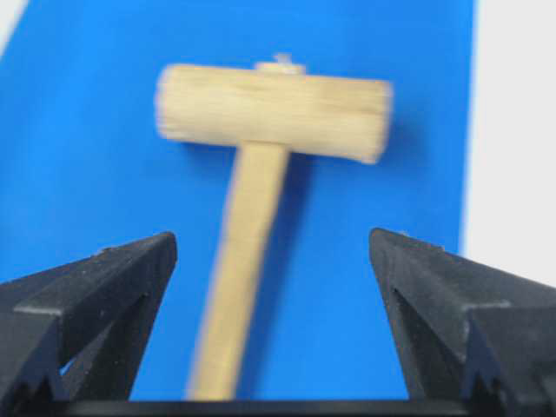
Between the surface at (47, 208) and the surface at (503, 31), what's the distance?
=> about 28.0 cm
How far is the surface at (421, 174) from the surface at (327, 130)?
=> about 5.8 cm
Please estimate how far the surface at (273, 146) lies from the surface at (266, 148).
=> about 0.4 cm
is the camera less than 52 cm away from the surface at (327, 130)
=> yep
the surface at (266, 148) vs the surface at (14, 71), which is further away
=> the surface at (14, 71)
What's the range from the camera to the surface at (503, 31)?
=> about 33.0 cm
